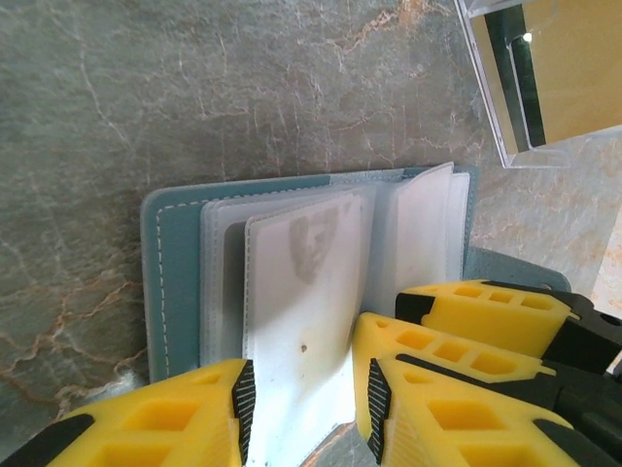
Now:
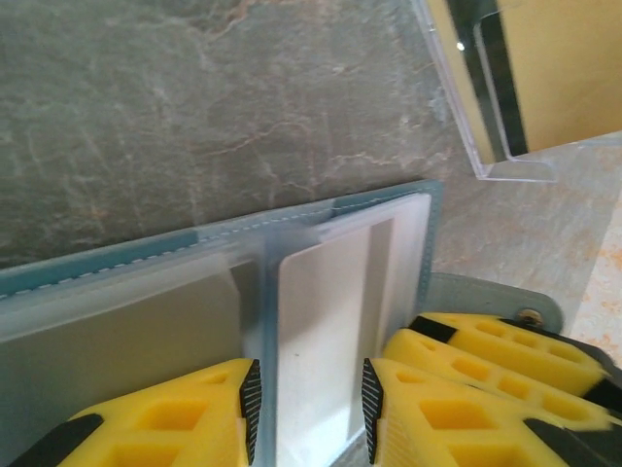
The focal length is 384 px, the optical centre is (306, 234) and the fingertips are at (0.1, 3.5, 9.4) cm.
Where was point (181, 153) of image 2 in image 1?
[323, 127]
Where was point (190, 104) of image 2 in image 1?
[331, 95]
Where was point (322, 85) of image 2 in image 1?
[403, 85]
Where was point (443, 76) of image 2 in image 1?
[480, 82]
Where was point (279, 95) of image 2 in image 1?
[378, 92]
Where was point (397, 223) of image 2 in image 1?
[450, 192]
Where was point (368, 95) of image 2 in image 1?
[431, 95]
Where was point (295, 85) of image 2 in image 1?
[388, 85]
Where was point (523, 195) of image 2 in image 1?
[538, 185]
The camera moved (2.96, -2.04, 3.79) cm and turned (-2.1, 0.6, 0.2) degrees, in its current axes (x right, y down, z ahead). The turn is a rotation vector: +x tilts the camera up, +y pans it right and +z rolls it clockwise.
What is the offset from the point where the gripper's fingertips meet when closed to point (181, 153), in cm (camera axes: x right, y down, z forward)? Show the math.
Match in image 1: (323, 127)
Lens distortion: small
Corrected for the turn = (323, 127) rotated by (2.1, -0.6, -0.2) degrees = (319, 112)
Shift in x = 319 - 181 = 138 px
Pixels from centre = 319 - 306 = 13 px
Depth = (focal length * move right - pixels from centre * move ahead) / shift = (384 * 2.96 - 13 * 3.79) / 138 = (1136.64 - 49.27) / 138 = 1087.37 / 138 = 7.9 cm
Right of the camera = (x - centre x) * depth / focal length = (181 - 306) * 7.9 / 384 = -2.6 cm
Down from the camera = (y - centre y) * depth / focal length = (153 - 234) * 7.9 / 384 = -1.7 cm
Offset = (right, down, depth) - fingertips = (-2.6, -1.7, 7.9) - (0.1, 3.5, 9.4) = (-2.7, -5.2, -1.5) cm
Would closing now pinch that exact spot? no
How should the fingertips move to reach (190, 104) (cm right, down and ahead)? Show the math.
Match in image 1: (331, 95)
Lens distortion: small
Corrected for the turn = (331, 95) rotated by (2.1, -0.6, -0.2) degrees = (327, 79)
Shift in x = 327 - 190 = 137 px
Pixels from centre = 327 - 306 = 21 px
Depth = (focal length * move right - pixels from centre * move ahead) / shift = (384 * 2.96 - 21 * 3.79) / 137 = (1136.64 - 79.59) / 137 = 1057.05 / 137 = 7.7 cm
Right of the camera = (x - centre x) * depth / focal length = (190 - 306) * 7.7 / 384 = -2.3 cm
Down from the camera = (y - centre y) * depth / focal length = (104 - 234) * 7.7 / 384 = -2.6 cm
Offset = (right, down, depth) - fingertips = (-2.3, -2.6, 7.7) - (0.1, 3.5, 9.4) = (-2.4, -6.1, -1.7) cm
Would closing now pinch that exact spot? no
